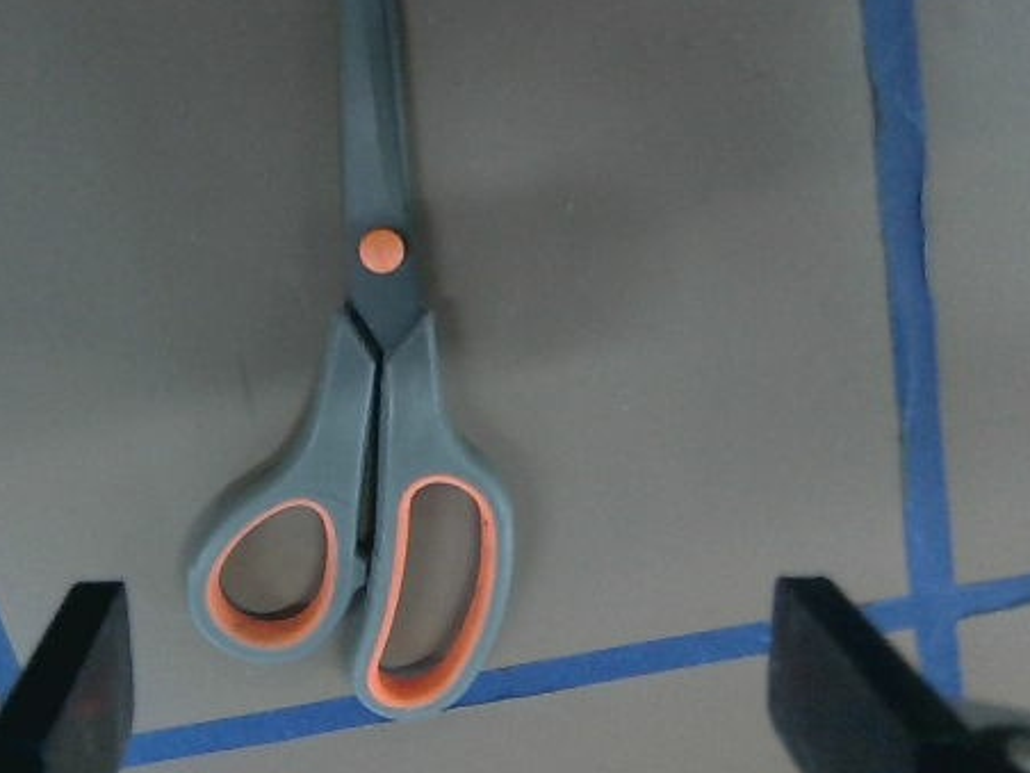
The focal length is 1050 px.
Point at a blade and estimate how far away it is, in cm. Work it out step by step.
Position in the image: (372, 67)
Edges: (343, 105), (403, 101)
Size in the image = √((403 − 343)² + (105 − 101)²) = 60 px
True size ≈ 1.3 cm
Depth = focal length × true size ÷ size in the image = 1050 × 1.3 ÷ 60 = 22.8 cm
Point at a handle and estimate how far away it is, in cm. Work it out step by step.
Position in the image: (424, 454)
Edges: (376, 513), (510, 526)
Size in the image = √((510 − 376)² + (526 − 513)²) = 135 px
True size ≈ 3.3 cm
Depth = focal length × true size ÷ size in the image = 1050 × 3.3 ÷ 135 = 25.7 cm
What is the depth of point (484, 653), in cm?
26.9
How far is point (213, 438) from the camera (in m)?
0.261
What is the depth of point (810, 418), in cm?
25.2
